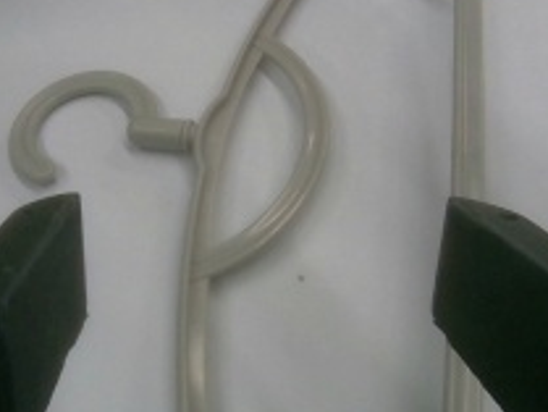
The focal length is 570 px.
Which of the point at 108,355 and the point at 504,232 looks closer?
the point at 504,232

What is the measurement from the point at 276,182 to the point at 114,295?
7.5 cm

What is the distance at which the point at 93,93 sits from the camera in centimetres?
24.6

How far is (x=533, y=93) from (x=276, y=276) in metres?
0.134

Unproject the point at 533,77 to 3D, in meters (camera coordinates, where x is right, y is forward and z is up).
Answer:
(0.107, 0.249, 0.054)

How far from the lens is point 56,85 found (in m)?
0.247

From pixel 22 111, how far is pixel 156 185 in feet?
0.242

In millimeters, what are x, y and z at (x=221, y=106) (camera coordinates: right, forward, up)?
(-23, 239, 42)

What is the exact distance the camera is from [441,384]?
184mm

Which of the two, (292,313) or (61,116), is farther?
(61,116)

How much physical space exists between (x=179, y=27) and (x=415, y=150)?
0.124 metres

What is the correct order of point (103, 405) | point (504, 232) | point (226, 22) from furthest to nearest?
point (226, 22)
point (103, 405)
point (504, 232)

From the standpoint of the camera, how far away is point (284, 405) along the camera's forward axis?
180mm

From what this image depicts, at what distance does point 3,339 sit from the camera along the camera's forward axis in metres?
0.065

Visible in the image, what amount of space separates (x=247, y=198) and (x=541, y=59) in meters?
0.141

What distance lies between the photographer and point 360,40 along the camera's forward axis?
0.858ft

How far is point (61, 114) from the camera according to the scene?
0.241 metres

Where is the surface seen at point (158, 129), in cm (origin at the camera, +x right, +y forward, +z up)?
(-4.7, 22.8, 3.1)

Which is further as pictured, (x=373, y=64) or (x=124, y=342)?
(x=373, y=64)

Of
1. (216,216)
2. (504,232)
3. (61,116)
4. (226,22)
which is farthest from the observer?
(226,22)

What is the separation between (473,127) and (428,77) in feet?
0.102

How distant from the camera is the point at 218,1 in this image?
277 millimetres

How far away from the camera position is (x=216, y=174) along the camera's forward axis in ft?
0.730
